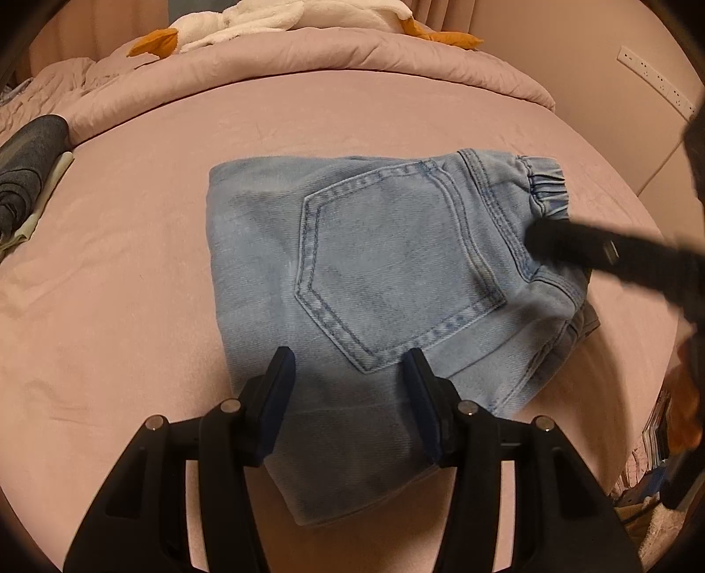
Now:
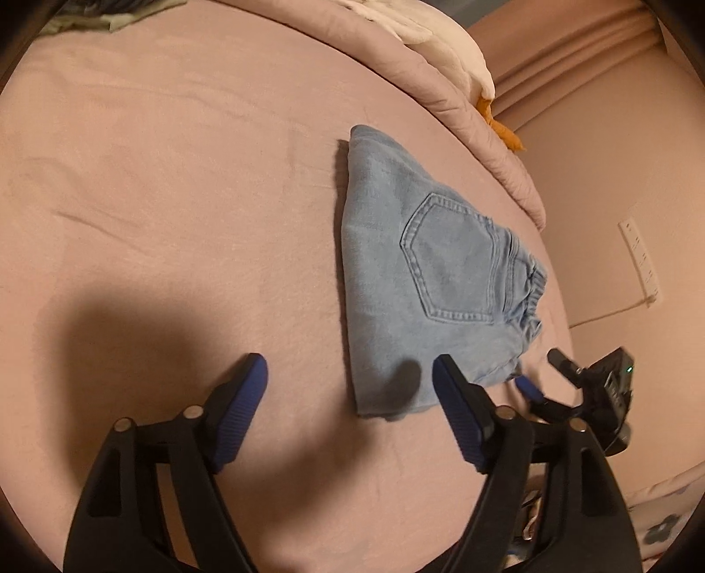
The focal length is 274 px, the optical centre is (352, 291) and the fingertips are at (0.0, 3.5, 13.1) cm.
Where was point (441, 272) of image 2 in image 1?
[367, 295]
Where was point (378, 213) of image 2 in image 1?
[241, 284]
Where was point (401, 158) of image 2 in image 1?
[251, 183]
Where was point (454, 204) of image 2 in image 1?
[355, 181]
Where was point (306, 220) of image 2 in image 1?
[191, 327]
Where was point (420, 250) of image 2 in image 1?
[326, 282]
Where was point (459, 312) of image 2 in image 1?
[425, 332]
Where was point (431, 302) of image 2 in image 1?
[365, 349]
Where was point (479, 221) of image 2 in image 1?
[409, 174]
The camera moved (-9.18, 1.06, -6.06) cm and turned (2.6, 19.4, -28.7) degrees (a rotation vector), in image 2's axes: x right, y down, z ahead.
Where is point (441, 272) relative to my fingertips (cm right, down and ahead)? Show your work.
In image 1: (367, 295)
Lens distortion: small
Without the rotation = (367, 295) rotated by (-2.6, -19.4, 28.7) degrees = (269, 291)
Parallax in x = 269 - 441 = -172 px
Pixels from centre = 269 - 352 = -83 px
Depth = (focal length · move right - pixels from centre · move ahead) / parallax = (274 · (-9.18) - (-83) · (-6.06)) / (-172) = (-2515.32 - 502.98) / (-172) = -3018.3 / (-172) = 17.5 cm
Right of the camera ≈ 6.0 cm
Down from the camera ≈ -1.3 cm
Offset = (right, down, depth) - fingertips = (6.0, -1.3, 17.5) - (0.0, 3.5, 13.1) = (6.0, -4.8, 4.4) cm
Between the fingers? no
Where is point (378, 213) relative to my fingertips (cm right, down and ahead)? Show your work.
In image 1: (241, 284)
Lens distortion: small
Without the rotation = (241, 284) rotated by (-2.6, -19.4, 28.7) degrees = (135, 206)
Parallax in x = 135 - 378 = -243 px
Pixels from centre = 135 - 352 = -217 px
Depth = (focal length · move right - pixels from centre · move ahead) / parallax = (274 · (-9.18) - (-217) · (-6.06)) / (-243) = (-2515.32 - 1315.02) / (-243) = -3830.34 / (-243) = 15.8 cm
Right of the camera = (x - centre x) · depth / focal length = (378 - 352) · 15.8 / 274 = 1.5 cm
Down from the camera = (y - centre y) · depth / focal length = (213 - 291) · 15.8 / 274 = -4.5 cm
Offset = (right, down, depth) - fingertips = (1.5, -4.5, 15.8) - (0.0, 3.5, 13.1) = (1.5, -8.0, 2.7) cm
Between the fingers? no
